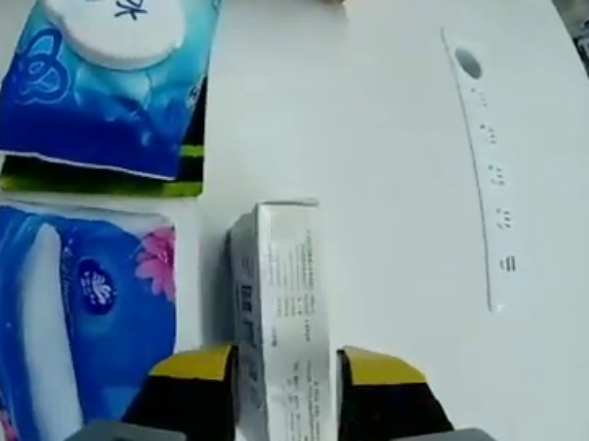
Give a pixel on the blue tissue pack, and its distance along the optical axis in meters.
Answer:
[73, 316], 0.095 meters

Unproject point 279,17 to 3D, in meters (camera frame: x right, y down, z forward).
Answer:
(-0.011, -0.151, 0.223)

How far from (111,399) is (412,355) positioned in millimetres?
189

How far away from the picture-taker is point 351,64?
0.787 feet

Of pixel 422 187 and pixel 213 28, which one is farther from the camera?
pixel 422 187

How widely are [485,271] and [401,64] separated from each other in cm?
19.1

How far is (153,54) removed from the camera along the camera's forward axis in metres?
0.118

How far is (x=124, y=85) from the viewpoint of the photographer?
0.118 meters

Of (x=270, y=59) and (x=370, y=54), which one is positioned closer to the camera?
(x=270, y=59)

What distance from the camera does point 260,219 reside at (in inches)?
4.80

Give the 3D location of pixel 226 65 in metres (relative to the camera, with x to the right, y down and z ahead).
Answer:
(-0.044, -0.098, 0.200)

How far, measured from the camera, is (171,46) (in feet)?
0.402

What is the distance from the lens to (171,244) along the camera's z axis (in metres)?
0.135

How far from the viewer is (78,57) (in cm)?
10.7

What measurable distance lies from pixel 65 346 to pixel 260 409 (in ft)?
0.241

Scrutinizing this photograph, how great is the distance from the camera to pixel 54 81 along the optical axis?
4.15 inches

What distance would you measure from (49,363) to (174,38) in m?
0.135

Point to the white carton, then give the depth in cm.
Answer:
(281, 333), 11.6 cm

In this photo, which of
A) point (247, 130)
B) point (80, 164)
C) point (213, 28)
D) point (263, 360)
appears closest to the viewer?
point (263, 360)
